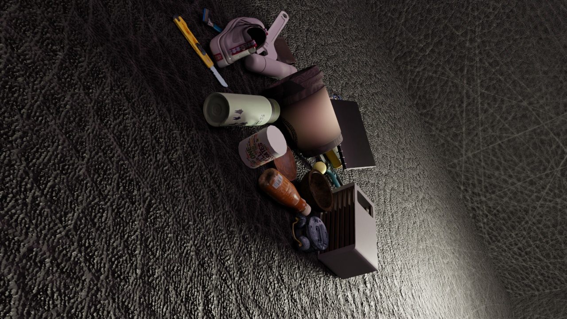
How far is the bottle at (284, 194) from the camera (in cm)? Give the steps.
Opposite edges: (262, 173), (309, 213)
Physical size across the view ≈ 15.4 cm
Apparent size = √((309 − 262)² + (213 − 173)²) = 62 px
Focal length ≈ 410 px
Depth = focal length × physical size ÷ apparent size = 410 × 15.4 ÷ 62 = 101.8 cm
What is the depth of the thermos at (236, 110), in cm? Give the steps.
Opposite edges: (202, 109), (280, 109)
Physical size across the view ≈ 18.8 cm
Apparent size = 280 − 202 = 78 px
Depth = focal length × physical size ÷ apparent size = 410 × 18.8 ÷ 78 = 98.8 cm
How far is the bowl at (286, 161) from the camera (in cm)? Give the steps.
Opposite edges: (276, 158), (295, 178)
Physical size across the view ≈ 7.5 cm
Apparent size = √((295 − 276)² + (178 − 158)²) = 28 px
Depth = focal length × physical size ÷ apparent size = 410 × 7.5 ÷ 28 = 109.8 cm
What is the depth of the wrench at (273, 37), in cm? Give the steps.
Opposite edges: (282, 10), (266, 57)
Physical size across the view ≈ 15.8 cm
Apparent size = √((282 − 266)² + (57 − 10)²) = 50 px
Depth = focal length × physical size ÷ apparent size = 410 × 15.8 ÷ 50 = 129.6 cm
